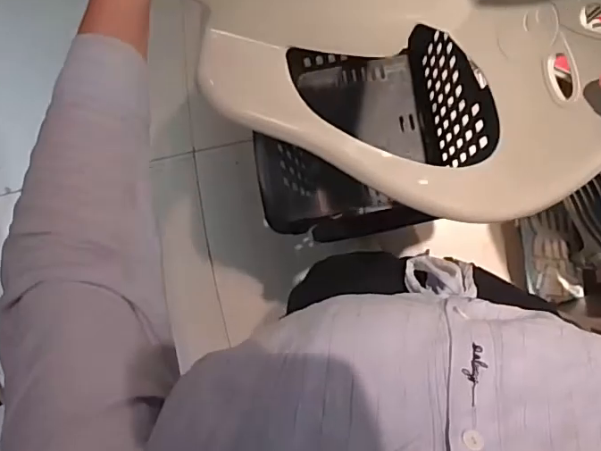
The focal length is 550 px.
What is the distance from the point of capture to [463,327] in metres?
0.294

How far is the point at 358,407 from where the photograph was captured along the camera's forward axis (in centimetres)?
25.1

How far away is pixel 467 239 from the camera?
1317mm

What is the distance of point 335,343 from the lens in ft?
0.934

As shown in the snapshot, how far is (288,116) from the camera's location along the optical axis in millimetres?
431
